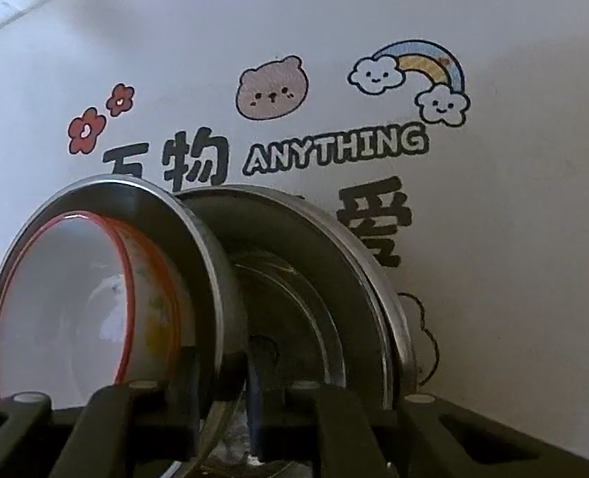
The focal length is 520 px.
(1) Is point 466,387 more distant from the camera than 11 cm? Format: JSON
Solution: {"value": true}
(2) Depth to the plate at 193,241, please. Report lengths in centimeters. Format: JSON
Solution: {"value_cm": 15.0}
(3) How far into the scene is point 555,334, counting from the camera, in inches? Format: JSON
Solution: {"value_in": 7.3}
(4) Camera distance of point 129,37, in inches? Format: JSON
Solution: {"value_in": 12.1}
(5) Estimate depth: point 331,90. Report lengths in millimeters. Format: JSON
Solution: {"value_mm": 244}
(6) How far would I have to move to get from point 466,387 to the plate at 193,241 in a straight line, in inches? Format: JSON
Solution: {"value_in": 4.8}
